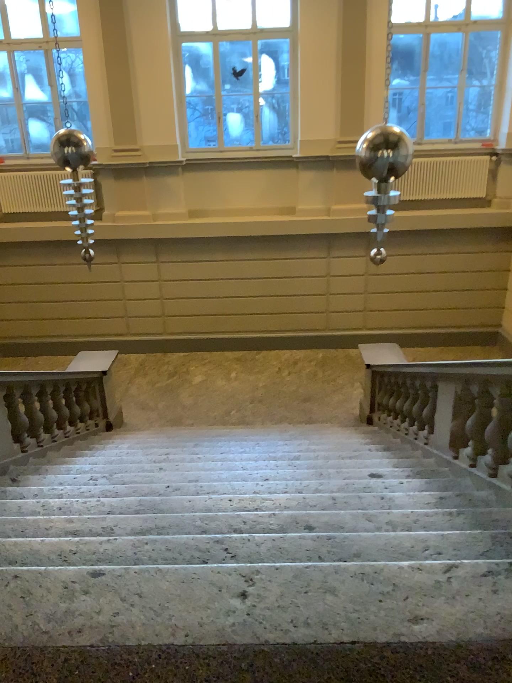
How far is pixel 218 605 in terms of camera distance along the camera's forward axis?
6.23 ft

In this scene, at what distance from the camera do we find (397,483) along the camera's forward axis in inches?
134

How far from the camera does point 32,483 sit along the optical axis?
367 centimetres

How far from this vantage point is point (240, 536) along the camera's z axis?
2498 mm

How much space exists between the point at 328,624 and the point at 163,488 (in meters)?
1.85

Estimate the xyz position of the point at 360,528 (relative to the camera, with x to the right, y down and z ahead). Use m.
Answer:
(0.47, 0.87, 2.54)

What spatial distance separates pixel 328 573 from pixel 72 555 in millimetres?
1032

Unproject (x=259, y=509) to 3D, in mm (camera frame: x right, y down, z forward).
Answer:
(20, 914, 2941)

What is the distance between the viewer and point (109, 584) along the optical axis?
6.62 ft

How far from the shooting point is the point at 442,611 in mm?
1854

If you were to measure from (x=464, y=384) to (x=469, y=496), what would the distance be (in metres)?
0.95

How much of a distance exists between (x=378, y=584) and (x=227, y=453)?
2.79m

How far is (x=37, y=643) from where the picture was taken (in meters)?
1.78

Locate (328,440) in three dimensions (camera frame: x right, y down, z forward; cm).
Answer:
(65, 94, 499)

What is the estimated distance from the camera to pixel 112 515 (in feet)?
9.39

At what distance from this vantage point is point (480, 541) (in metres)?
2.33
